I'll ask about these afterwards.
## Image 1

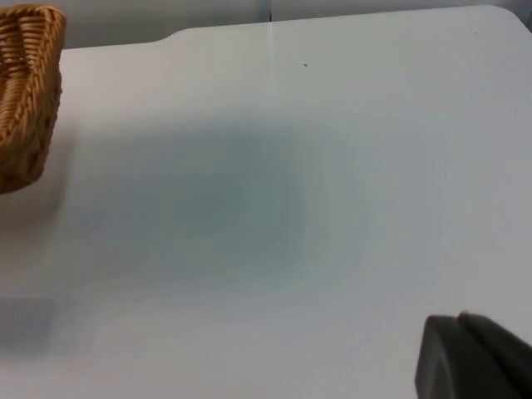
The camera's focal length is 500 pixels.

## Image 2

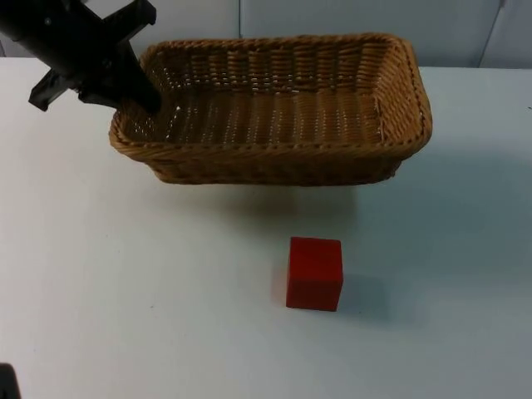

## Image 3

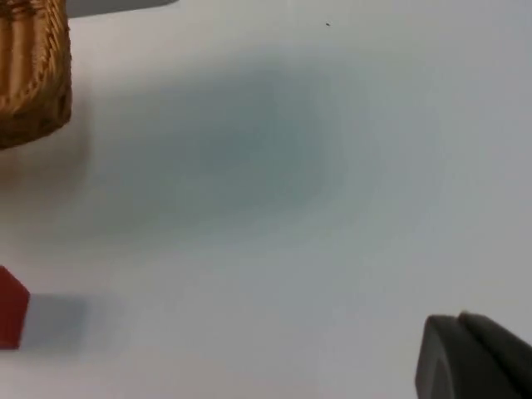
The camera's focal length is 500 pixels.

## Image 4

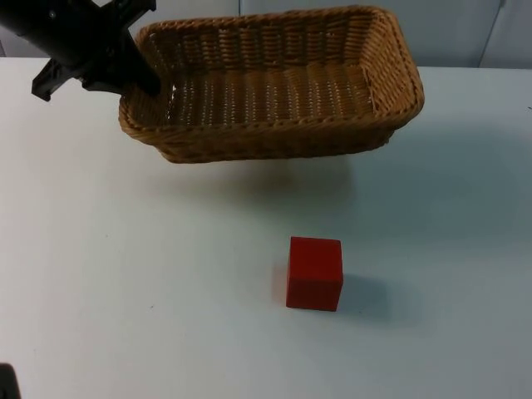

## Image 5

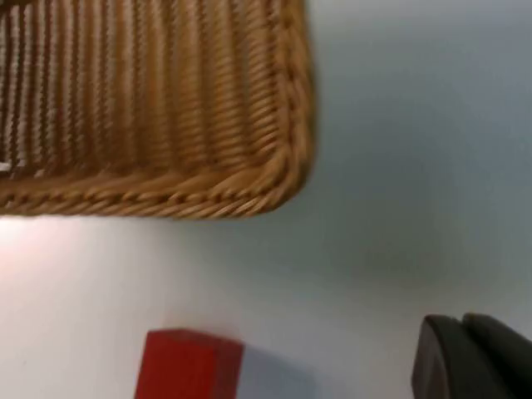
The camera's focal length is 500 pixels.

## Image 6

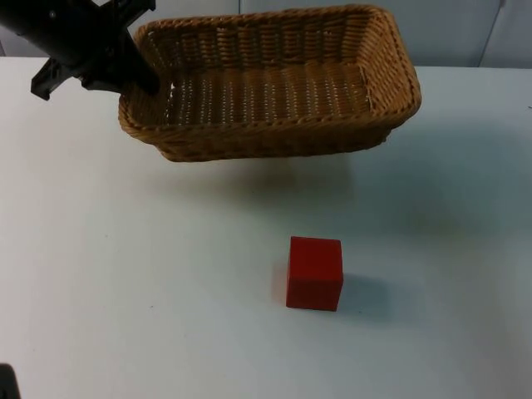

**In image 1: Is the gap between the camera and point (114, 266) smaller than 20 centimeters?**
No.

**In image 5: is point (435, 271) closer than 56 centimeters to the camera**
Yes.

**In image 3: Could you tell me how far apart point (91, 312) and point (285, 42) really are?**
It's about 33.4 centimeters.

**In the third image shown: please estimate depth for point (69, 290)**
Maybe 39.0 centimeters.

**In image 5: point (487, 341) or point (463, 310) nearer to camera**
That would be point (487, 341).

